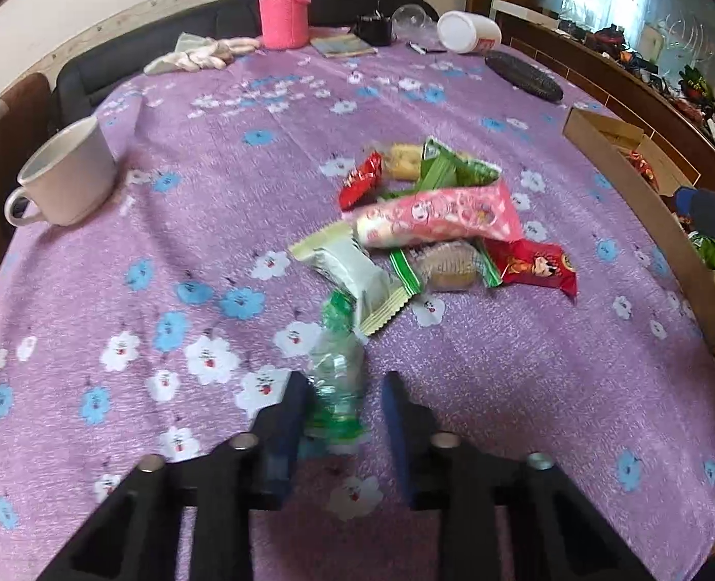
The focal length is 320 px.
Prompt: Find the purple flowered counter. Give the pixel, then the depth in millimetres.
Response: (224, 168), 212 mm

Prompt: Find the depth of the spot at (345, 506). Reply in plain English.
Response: The photo places the spot at (345, 506) at a depth of 101 mm.

